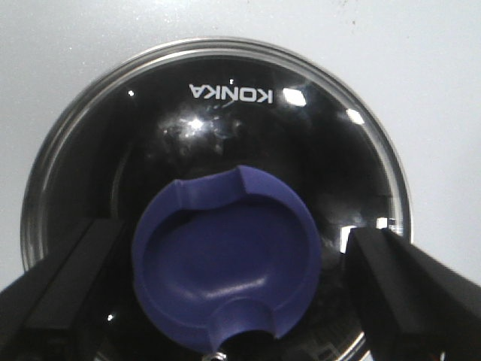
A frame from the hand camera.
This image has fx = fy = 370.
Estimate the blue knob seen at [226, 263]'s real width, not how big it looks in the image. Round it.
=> 6 cm wide.
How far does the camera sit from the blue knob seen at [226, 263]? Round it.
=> Around 12 cm.
